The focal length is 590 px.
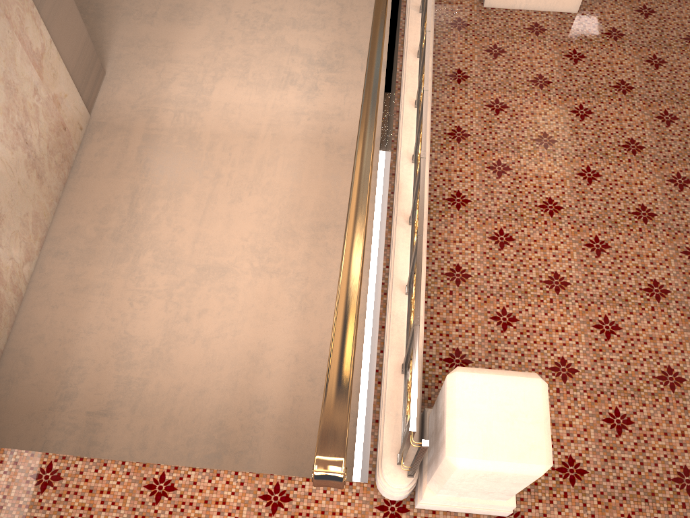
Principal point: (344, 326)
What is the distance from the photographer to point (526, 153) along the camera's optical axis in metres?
3.84

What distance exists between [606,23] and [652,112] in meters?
0.89

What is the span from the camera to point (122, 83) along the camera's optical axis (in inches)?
324

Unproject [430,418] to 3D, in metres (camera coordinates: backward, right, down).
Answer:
(-2.75, 0.39, 0.42)

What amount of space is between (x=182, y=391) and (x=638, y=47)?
5.09 m

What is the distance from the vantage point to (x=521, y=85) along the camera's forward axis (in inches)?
162

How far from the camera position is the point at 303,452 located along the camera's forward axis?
599 cm

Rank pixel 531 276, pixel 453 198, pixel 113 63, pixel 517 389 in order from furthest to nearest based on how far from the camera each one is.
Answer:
pixel 113 63
pixel 453 198
pixel 531 276
pixel 517 389

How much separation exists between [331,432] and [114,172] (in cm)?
649

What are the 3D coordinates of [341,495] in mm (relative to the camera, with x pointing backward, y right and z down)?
(-2888, -15, 818)

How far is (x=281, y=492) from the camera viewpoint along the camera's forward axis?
9.49ft

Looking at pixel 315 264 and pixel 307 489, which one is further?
pixel 315 264

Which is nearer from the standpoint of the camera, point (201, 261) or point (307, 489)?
point (307, 489)

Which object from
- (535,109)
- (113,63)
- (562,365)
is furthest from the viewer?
(113,63)

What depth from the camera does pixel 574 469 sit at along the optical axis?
116 inches

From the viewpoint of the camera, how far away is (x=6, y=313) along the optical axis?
6.46 metres

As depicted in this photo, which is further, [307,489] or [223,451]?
[223,451]

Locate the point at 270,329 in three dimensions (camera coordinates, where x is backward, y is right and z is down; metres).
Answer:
(-6.59, -0.83, 0.03)

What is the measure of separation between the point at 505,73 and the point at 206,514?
11.4ft

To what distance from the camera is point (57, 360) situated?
6.42 m

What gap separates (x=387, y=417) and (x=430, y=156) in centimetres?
187

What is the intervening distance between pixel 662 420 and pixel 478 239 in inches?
54.8

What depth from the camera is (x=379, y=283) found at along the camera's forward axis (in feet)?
13.4
